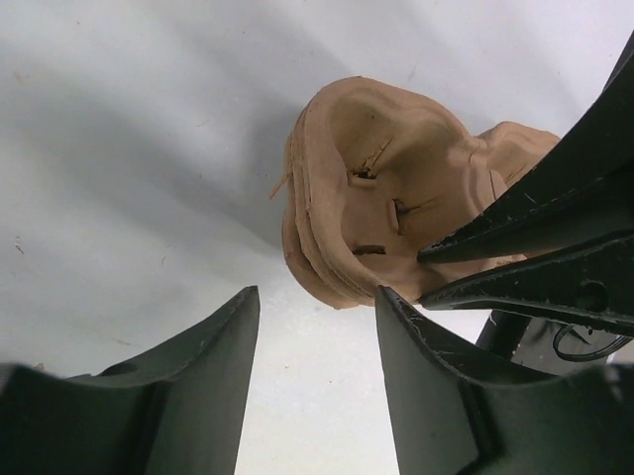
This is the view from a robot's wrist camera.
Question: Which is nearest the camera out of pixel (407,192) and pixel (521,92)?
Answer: pixel (407,192)

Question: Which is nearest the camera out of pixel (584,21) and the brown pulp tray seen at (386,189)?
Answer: brown pulp tray seen at (386,189)

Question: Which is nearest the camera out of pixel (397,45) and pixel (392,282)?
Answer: pixel (392,282)

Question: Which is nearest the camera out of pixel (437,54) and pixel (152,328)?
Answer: pixel (152,328)

